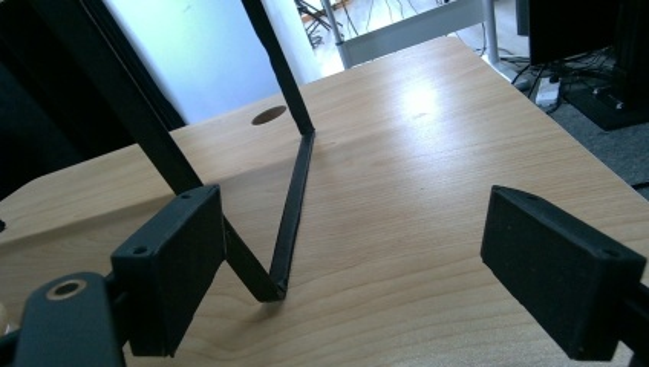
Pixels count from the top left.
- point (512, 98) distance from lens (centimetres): 25.2
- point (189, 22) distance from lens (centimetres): 161.8
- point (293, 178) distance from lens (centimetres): 26.9
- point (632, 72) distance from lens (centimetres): 113.3
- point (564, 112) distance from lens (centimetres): 134.9
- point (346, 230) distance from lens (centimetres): 19.9
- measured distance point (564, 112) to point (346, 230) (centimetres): 153.7
